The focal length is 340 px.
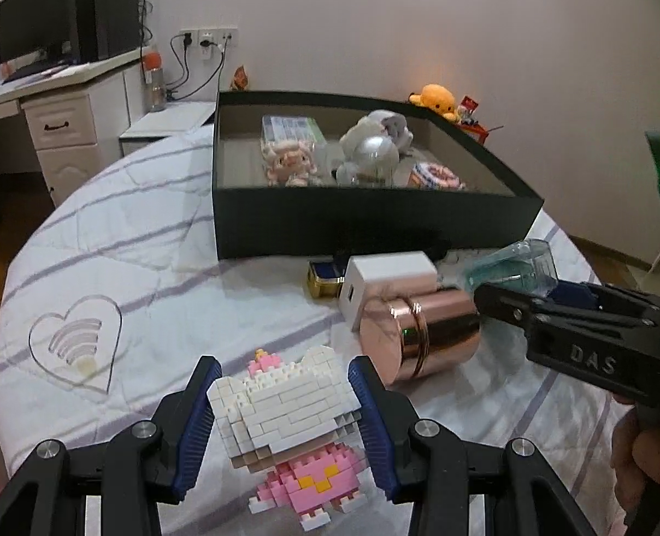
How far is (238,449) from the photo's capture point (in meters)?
0.082

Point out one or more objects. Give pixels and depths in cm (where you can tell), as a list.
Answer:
- small gold-edged box (325, 279): 20.3 cm
- monitor (39, 31)
- white cube (386, 277): 17.8 cm
- copper tin (421, 334): 15.3 cm

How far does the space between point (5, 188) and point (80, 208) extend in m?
2.170

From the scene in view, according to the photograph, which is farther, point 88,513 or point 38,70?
point 38,70

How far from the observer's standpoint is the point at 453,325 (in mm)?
158

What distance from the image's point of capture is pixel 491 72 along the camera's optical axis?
1.217m

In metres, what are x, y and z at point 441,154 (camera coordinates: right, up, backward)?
(0.148, 0.145, -0.403)

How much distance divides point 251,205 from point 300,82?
4.289ft

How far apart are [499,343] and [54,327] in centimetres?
28.1

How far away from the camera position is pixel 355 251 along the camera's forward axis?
234 millimetres

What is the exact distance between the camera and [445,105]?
1.143 metres

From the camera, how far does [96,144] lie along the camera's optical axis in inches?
33.64

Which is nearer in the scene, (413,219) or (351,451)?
(351,451)

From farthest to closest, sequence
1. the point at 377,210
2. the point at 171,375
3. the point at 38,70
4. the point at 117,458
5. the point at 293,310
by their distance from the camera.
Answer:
the point at 38,70, the point at 377,210, the point at 293,310, the point at 171,375, the point at 117,458

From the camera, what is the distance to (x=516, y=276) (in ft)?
0.581

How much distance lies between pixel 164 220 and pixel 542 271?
268 millimetres

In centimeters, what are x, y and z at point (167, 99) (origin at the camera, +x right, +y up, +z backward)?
(-69.7, 77.0, -124.1)

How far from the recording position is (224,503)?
0.109 metres
